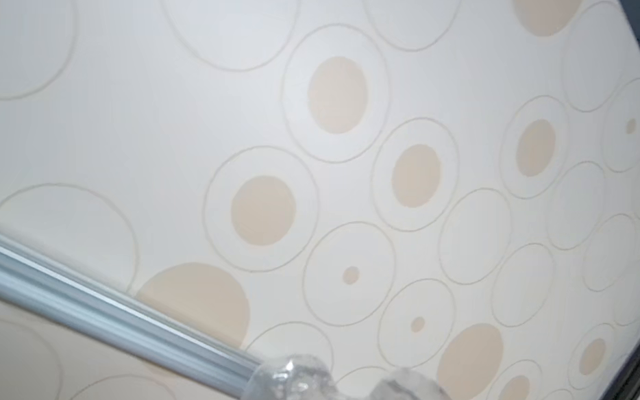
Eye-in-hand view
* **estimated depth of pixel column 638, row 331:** 70.4 cm.
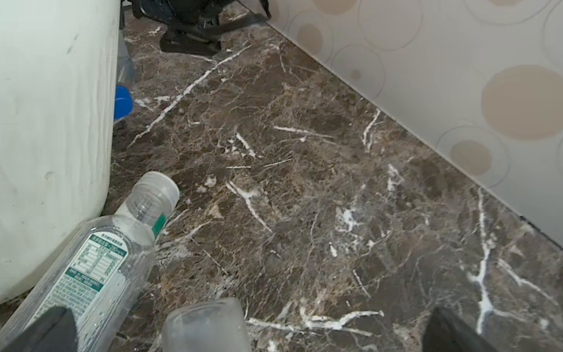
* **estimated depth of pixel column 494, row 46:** 49.9 cm.
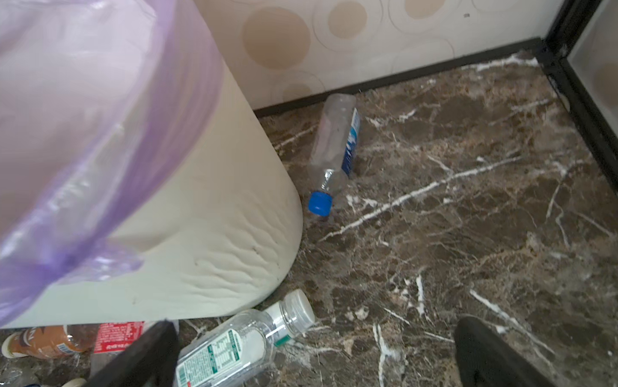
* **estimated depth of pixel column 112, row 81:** 31.8 cm.
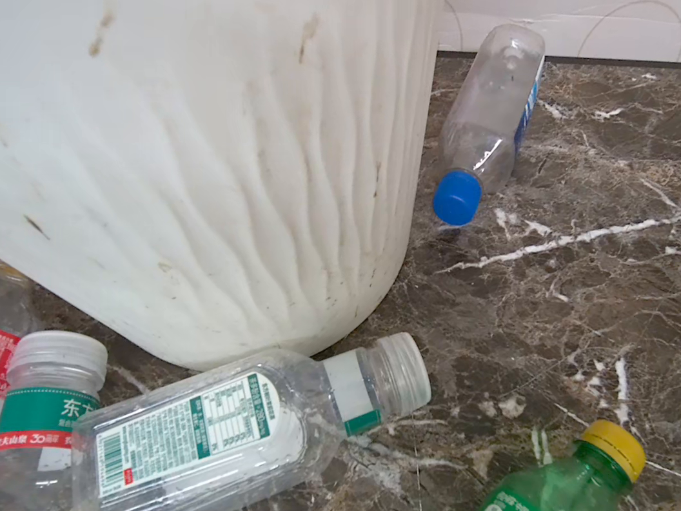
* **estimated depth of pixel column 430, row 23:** 16.2 cm.
